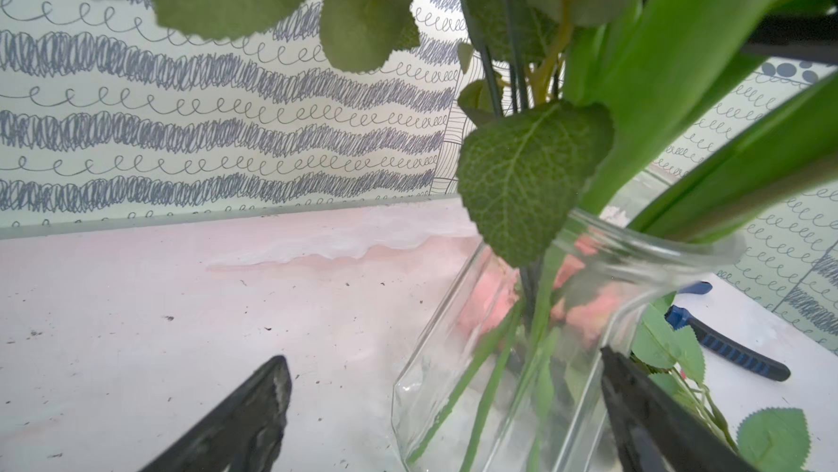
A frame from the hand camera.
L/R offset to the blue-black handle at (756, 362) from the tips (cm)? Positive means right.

+30.5

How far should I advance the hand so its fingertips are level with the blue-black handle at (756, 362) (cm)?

14.5

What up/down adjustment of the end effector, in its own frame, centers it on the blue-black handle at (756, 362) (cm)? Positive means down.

+19.1

